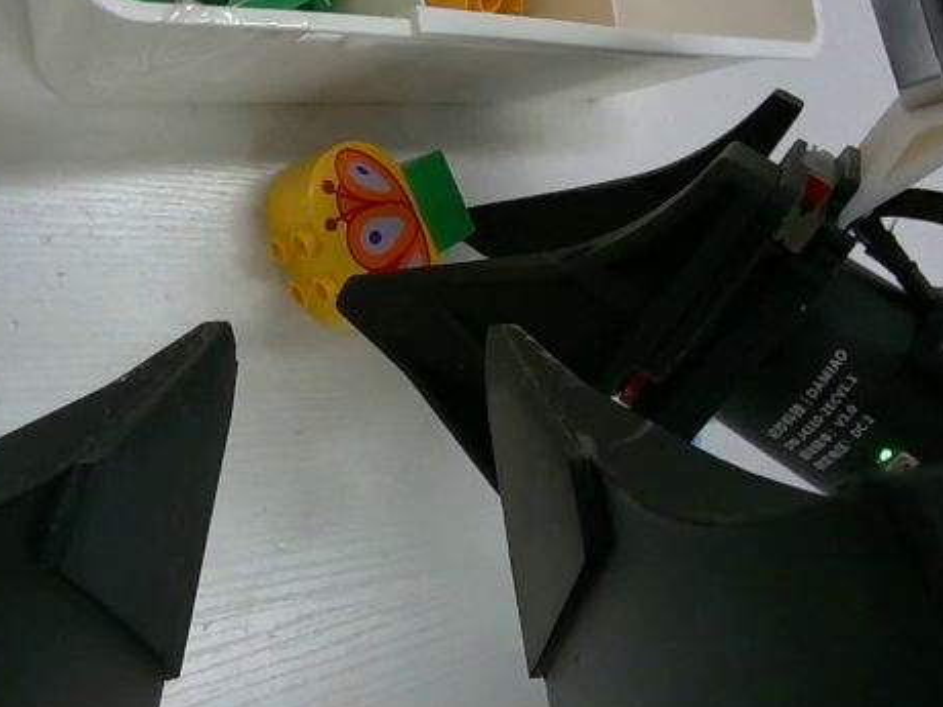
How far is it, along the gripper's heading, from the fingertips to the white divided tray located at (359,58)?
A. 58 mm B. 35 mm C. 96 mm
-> C.
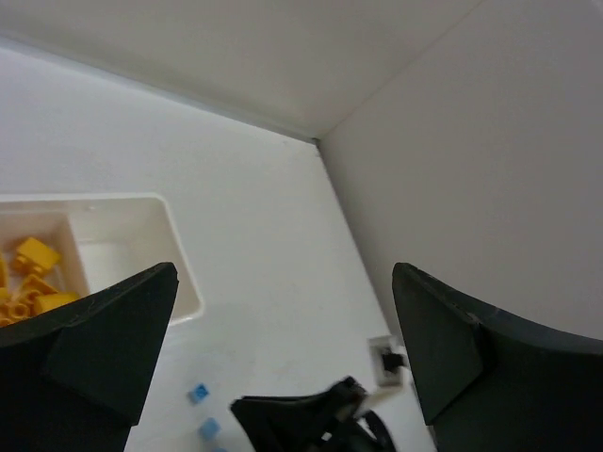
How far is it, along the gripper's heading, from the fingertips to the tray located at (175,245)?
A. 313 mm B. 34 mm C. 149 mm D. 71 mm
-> C.
